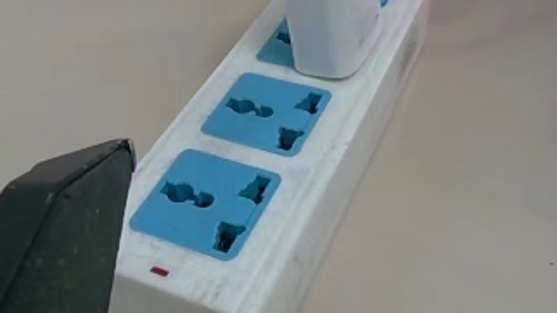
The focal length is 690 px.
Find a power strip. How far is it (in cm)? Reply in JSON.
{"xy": [244, 187], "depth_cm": 19.9}
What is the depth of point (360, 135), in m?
0.225
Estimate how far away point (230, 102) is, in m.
0.231
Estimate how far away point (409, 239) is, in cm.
22.0
